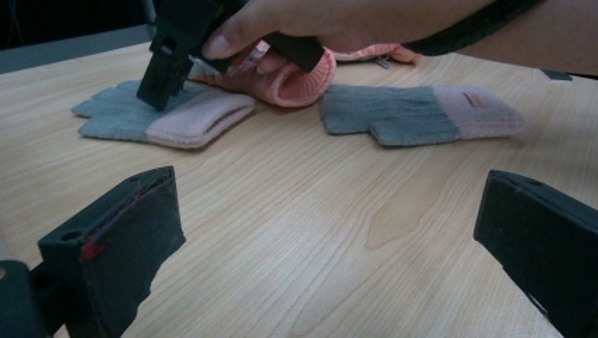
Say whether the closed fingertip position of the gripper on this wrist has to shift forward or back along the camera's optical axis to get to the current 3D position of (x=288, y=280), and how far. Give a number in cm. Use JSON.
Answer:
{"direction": "forward", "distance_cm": 3.1}

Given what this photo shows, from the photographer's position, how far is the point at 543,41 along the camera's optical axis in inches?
7.75

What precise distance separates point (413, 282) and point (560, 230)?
89 mm

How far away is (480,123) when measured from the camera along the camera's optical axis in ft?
0.820

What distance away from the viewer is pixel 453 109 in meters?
0.263

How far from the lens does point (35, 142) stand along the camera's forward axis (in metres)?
0.244

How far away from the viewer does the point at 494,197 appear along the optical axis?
0.083m

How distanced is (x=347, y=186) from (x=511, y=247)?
0.123 m

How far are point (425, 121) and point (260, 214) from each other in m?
0.159

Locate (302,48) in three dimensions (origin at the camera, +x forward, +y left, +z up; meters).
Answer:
(0.237, -0.003, 0.094)

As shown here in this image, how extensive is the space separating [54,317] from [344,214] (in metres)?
0.142

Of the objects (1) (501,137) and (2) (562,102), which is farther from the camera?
(2) (562,102)

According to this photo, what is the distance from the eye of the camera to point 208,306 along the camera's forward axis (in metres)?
0.135

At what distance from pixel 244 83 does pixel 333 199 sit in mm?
157

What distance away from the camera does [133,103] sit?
11.03 inches

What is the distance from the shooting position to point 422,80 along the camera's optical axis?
1.126 feet

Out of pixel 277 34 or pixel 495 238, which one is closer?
pixel 495 238

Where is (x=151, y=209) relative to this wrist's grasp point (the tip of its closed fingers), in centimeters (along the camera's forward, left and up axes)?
(-3.4, 4.8, -0.3)

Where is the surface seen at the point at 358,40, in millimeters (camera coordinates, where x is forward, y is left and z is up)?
(220, -43, 93)

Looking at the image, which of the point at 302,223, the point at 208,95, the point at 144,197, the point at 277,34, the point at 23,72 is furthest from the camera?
the point at 23,72

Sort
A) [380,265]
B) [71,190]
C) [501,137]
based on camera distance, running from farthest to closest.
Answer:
[501,137] > [71,190] > [380,265]

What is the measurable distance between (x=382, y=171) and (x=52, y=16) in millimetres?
1424

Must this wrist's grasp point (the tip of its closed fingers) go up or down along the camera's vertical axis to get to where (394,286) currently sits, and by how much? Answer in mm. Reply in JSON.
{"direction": "down", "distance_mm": 47}

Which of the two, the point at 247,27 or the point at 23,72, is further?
the point at 23,72

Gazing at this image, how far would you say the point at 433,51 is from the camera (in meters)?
0.219

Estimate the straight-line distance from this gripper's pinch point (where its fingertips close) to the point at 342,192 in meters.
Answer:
0.084

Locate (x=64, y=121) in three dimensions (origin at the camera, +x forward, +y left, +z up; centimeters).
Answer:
(27.3, 21.1, 4.3)
